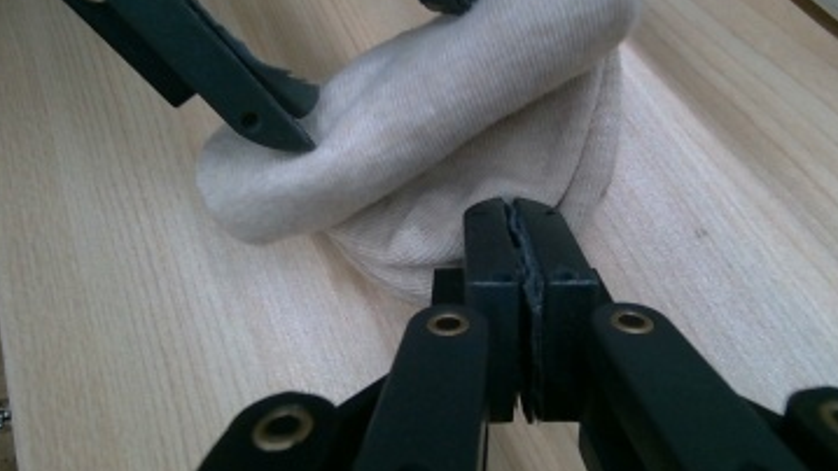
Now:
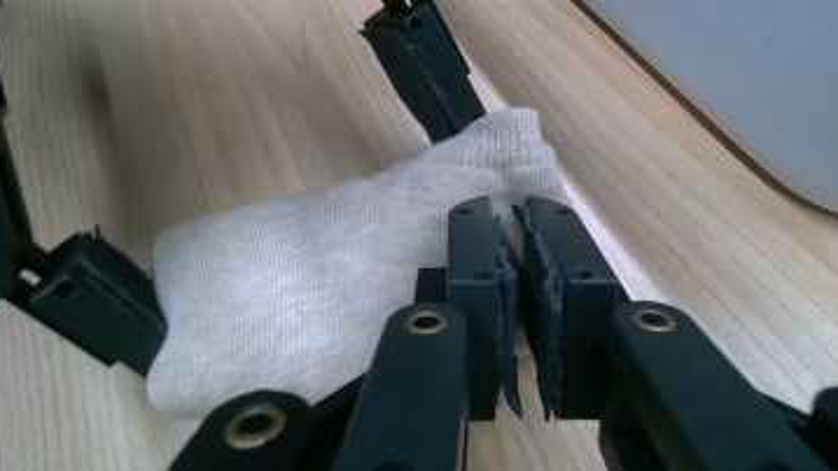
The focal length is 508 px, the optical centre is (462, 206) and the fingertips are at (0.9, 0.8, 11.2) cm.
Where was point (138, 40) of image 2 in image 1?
out of view
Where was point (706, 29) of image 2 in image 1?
out of view
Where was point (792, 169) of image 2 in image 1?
out of view
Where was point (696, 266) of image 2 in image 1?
[761, 121]
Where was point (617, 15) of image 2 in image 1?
out of view
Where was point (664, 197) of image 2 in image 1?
[727, 55]
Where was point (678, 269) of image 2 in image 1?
[742, 124]
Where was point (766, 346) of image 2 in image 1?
[832, 192]
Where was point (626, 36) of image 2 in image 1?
out of view
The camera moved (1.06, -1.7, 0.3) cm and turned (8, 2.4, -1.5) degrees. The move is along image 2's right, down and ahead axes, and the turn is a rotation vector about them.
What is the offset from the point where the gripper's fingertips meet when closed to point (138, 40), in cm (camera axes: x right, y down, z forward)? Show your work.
In image 1: out of view, so can't triangulate
Depth ≈ 17.7 cm
Right of the camera ≈ -11.4 cm
Down from the camera ≈ -5.9 cm
Offset = (right, down, depth) - fingertips = (-11.4, -5.9, 17.7) - (0.9, 0.8, 11.2) = (-12.3, -6.7, 6.5) cm
Would the fingertips close on that exact spot? no
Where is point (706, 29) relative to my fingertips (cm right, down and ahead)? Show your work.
In image 1: out of view, so can't triangulate
Depth ≈ 12.9 cm
Right of the camera = (x - centre x) × depth / focal length = (706 - 462) × 12.9 / 508 = 6.2 cm
Down from the camera = (y - centre y) × depth / focal length = (29 - 206) × 12.9 / 508 = -4.5 cm
Offset = (right, down, depth) - fingertips = (6.2, -4.5, 12.9) - (0.9, 0.8, 11.2) = (5.3, -5.3, 1.7) cm
Would the fingertips close on that exact spot? no
